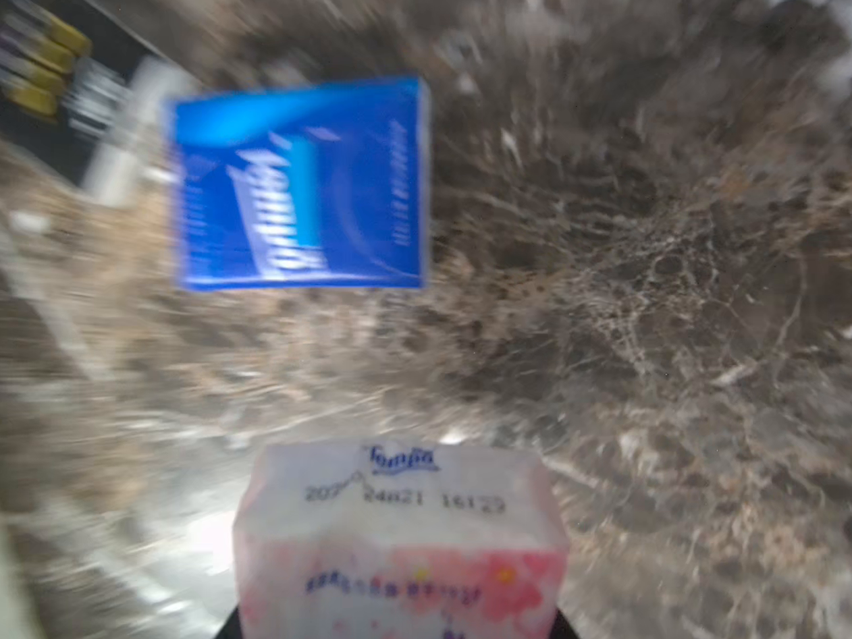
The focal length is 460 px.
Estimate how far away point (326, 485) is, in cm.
6.8
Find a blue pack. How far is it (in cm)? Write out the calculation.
Position in the image: (304, 166)
Endpoints: (177, 185), (427, 182)
Apparent size = sqrt((427 - 177)^2 + (185 - 182)^2) = 250 px
Physical size ≈ 7.4 cm
Depth = focal length * physical size / apparent size = 460 * 7.4 / 250 = 13.6 cm
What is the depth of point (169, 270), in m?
0.17
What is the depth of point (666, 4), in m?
0.13
